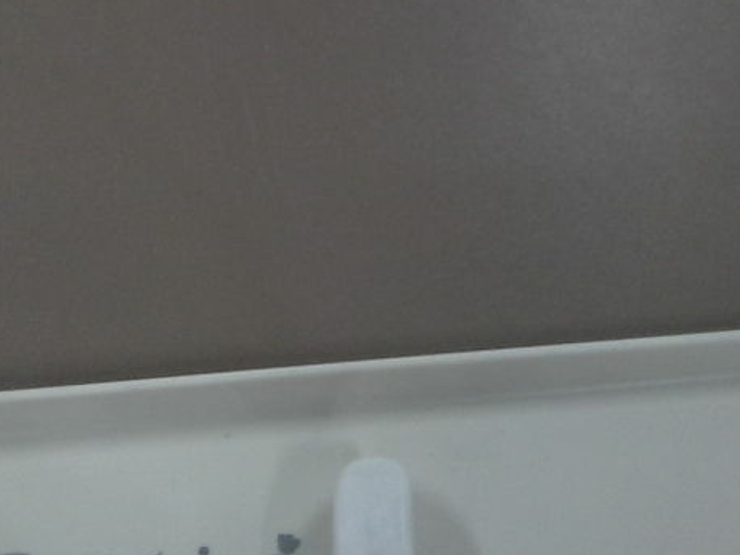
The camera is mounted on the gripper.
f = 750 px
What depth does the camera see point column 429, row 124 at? 225 millimeters.
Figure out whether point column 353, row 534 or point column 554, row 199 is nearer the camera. Point column 353, row 534.
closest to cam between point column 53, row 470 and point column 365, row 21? Point column 53, row 470.
